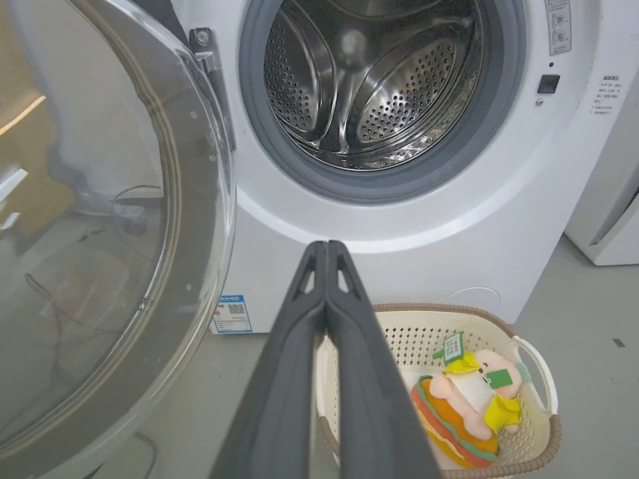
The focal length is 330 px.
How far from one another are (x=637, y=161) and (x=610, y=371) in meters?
0.437

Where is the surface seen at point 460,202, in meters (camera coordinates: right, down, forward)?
(0.211, -0.055, 0.480)

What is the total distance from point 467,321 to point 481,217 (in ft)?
0.576

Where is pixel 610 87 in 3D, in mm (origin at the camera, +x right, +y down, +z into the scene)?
(348, -182, 356)

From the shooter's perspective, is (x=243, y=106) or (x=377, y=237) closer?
(x=243, y=106)

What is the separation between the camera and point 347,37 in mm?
648

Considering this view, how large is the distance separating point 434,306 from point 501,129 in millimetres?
286

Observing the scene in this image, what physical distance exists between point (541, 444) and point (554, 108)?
1.364 feet

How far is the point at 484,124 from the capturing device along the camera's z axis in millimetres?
410

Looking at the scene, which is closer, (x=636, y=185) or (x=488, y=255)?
(x=488, y=255)

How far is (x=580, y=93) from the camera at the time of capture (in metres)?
0.367

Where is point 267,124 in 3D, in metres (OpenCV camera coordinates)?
(-0.068, -0.147, 0.417)

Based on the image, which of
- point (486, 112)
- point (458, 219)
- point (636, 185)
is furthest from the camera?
point (636, 185)

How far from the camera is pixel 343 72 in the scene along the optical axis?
705 millimetres

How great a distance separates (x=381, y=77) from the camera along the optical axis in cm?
68.1

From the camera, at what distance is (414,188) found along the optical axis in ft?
1.537

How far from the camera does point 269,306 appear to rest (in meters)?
0.601

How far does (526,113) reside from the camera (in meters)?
0.398

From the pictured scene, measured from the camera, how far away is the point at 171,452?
0.523 metres

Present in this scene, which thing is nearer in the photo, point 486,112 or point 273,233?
point 486,112

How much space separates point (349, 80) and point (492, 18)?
40.7 centimetres

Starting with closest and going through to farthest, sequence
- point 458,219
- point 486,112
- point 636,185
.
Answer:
point 486,112 < point 458,219 < point 636,185

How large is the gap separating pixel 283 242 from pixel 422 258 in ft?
0.739
